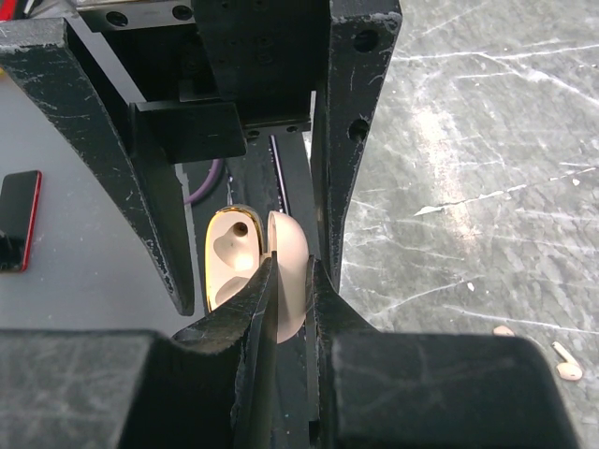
As far as I can tell, the point at x=565, y=204 is 0.350 m from the camera.
The point at x=269, y=117 lies at roughly 0.170 m from the camera.
The actual distance between the point at x=107, y=238 and the point at x=269, y=117 is close to 0.424 m.
The camera sees the point at x=324, y=183 at a depth of 0.150 m.
From where the picture was taken, the point at x=161, y=137 is about 0.165 m away.
The point at x=470, y=235 appears at a camera distance of 0.369 m.
